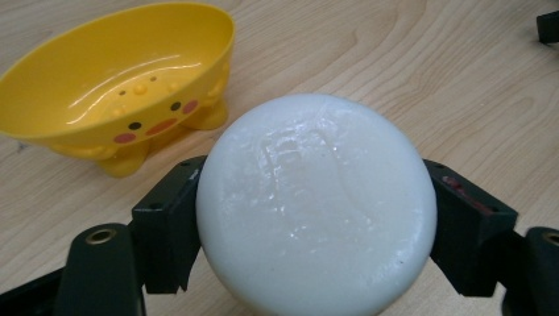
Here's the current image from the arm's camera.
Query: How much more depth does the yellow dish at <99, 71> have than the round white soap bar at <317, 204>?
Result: About 10 centimeters.
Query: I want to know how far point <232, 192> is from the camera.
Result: About 7 centimeters.
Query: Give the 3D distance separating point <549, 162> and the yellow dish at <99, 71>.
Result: About 28 centimeters.
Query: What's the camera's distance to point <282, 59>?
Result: About 22 centimeters.
